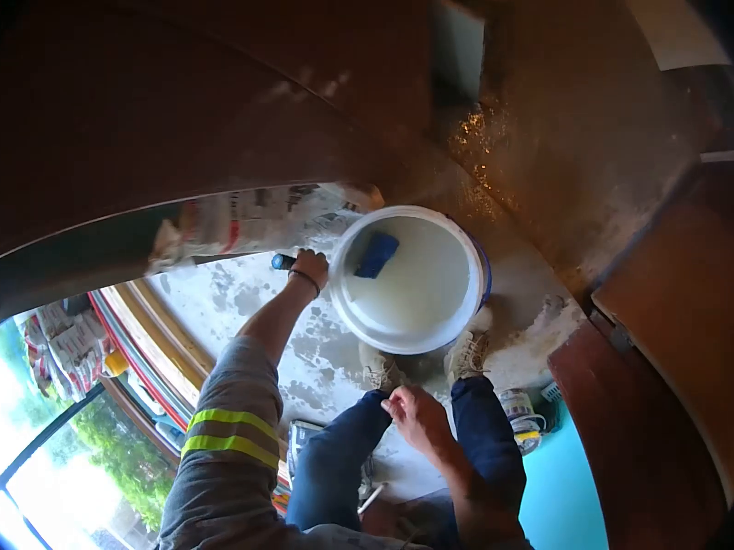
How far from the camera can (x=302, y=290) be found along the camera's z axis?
1.722 ft

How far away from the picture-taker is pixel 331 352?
976 millimetres

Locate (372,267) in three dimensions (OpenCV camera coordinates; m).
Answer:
(0.011, -0.016, 0.598)

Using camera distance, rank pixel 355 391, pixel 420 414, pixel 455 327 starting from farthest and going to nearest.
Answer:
pixel 355 391
pixel 455 327
pixel 420 414

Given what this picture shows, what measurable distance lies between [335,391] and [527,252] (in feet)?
2.749

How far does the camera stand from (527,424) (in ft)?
2.207

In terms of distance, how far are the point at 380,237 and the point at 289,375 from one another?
2.462 feet

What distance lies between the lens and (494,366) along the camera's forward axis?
84.9 cm

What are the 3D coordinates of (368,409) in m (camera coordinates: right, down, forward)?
(0.006, 0.340, 0.656)

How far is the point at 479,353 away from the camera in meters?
0.724

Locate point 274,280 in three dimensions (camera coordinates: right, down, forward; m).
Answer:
(-0.314, 0.017, 0.931)

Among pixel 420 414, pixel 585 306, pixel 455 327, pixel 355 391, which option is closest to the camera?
pixel 420 414

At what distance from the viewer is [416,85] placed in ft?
1.154

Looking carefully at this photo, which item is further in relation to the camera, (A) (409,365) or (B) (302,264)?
(A) (409,365)

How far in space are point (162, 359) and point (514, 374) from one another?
1.528 m

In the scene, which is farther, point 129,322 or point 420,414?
point 129,322

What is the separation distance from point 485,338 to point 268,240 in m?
0.627

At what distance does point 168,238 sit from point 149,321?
1177 mm

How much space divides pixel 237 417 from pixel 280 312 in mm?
206

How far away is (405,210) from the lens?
0.499 m

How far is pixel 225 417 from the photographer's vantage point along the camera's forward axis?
22.6 centimetres

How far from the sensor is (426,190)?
2.402 ft
